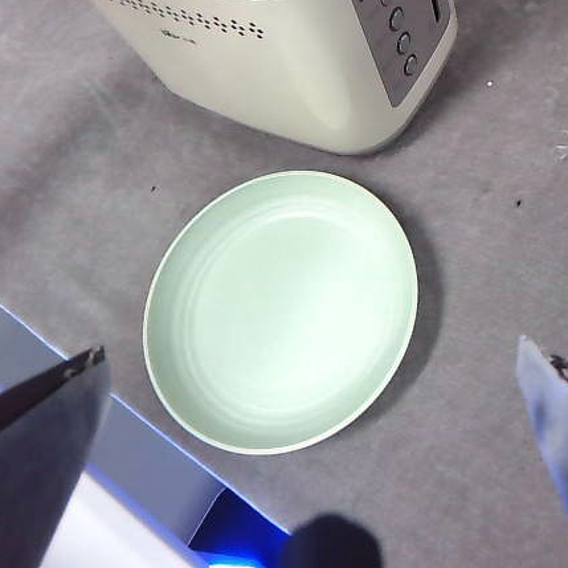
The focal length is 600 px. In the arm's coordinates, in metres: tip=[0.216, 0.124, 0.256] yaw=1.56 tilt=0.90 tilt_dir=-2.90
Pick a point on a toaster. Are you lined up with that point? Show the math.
Toaster: pixel (314, 37)
Going straight down, the gripper lands at: (445, 490)
Error right in the picture ≈ -0.034 m
Error up in the picture ≈ 0.216 m
Picture right, in the arm's axes = (cos(yaw), sin(yaw)) = (cos(1.56), sin(1.56)) = (0.011, 1.000)
Picture up, in the arm's axes = (-sin(yaw), cos(yaw)) = (-1.000, 0.011)
Move = error right × picture right + error up × picture up = -0.034 × (0.011, 1.000) + 0.216 × (-1.000, 0.011) = (-0.216, -0.032) m
New position = tip + move = (0.216, 0.124) + (-0.216, -0.032) = (0.000, 0.092) m
Length of the move = √((-0.216)² + (-0.032)²) = 0.218 m
Lined up (within 0.02 m)? 0.218 ≥ 0.02, so no
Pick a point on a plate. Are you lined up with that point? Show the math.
Plate: pixel (285, 293)
Going straight down, the gripper lands at: (445, 490)
Error right in the picture ≈ -0.099 m
Error up in the picture ≈ 0.133 m
Picture right, in the arm's axes = (cos(yaw), sin(yaw)) = (cos(1.56), sin(1.56)) = (0.011, 1.000)
Picture up, in the arm's axes = (-sin(yaw), cos(yaw)) = (-1.000, 0.011)
Move = error right × picture right + error up × picture up = -0.099 × (0.011, 1.000) + 0.133 × (-1.000, 0.011) = (-0.134, -0.098) m
New position = tip + move = (0.216, 0.124) + (-0.134, -0.098) = (0.082, 0.026) m
Length of the move = √((-0.134)² + (-0.098)²) = 0.166 m
Lined up (within 0.02 m)? 0.166 ≥ 0.02, so no
